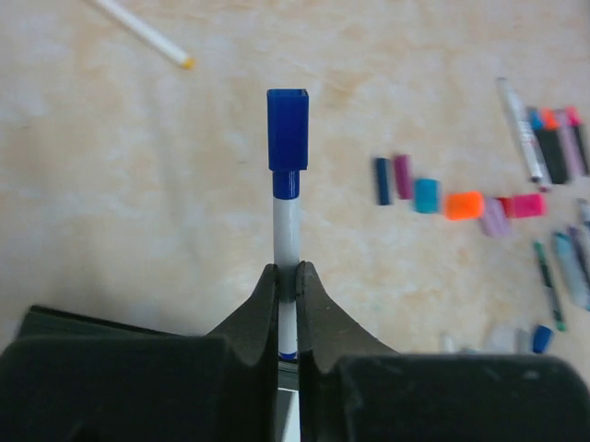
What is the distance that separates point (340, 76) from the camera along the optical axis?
0.351 meters

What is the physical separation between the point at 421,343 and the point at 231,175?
232 millimetres

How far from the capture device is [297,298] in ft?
0.361

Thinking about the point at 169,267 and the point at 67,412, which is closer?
the point at 67,412

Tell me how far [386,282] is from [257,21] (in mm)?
242

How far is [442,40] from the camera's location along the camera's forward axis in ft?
1.405

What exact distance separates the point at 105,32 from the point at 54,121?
0.069m

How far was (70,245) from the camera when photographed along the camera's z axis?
233mm

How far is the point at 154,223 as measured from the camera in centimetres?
25.8

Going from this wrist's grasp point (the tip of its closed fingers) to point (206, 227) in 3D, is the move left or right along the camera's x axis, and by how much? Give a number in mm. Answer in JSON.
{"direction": "left", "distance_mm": 60}

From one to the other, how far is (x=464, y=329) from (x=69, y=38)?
1.348 ft

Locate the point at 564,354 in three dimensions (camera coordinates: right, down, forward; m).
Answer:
(0.329, 0.163, 0.484)

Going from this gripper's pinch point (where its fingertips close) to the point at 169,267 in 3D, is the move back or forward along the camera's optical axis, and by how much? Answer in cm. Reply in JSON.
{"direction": "forward", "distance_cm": 11.1}

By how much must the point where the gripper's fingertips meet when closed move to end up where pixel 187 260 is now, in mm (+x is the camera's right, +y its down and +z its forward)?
(-71, 7, 118)

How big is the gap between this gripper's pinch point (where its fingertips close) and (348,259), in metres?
0.192

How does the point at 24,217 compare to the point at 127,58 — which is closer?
the point at 24,217

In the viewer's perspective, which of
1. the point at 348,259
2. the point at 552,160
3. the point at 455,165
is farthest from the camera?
the point at 552,160

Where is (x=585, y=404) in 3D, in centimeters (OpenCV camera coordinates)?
(2.4, 1.5, 3.2)

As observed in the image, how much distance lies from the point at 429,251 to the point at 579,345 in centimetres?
29.2

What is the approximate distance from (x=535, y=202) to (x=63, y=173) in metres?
0.450

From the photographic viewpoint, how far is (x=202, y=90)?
284 millimetres

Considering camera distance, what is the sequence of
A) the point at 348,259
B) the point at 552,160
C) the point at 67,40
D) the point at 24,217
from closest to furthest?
the point at 24,217 < the point at 67,40 < the point at 348,259 < the point at 552,160

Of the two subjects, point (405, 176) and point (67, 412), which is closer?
point (67, 412)

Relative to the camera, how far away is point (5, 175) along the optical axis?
8.66 inches

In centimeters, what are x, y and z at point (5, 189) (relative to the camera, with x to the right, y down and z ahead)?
(-16.2, -1.8, 21.9)

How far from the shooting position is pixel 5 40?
0.742 feet

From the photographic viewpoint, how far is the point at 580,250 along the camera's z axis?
1.707 feet
